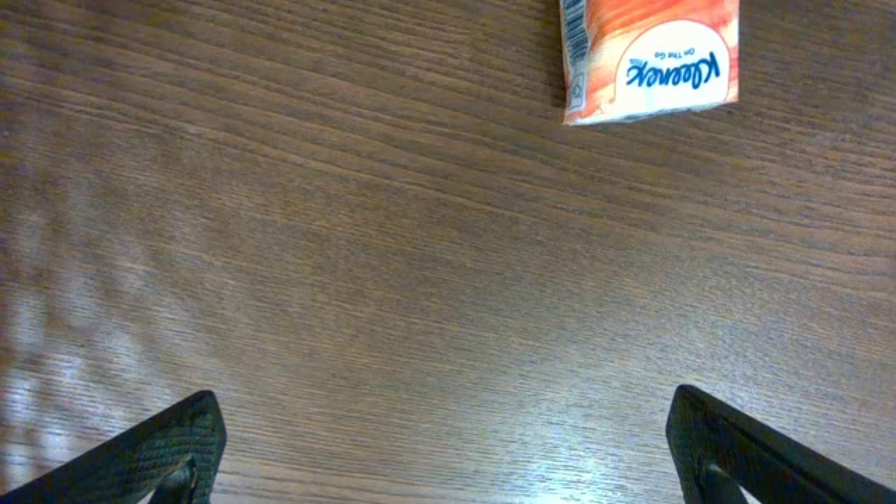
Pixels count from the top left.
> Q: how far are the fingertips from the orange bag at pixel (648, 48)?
~4.9 in
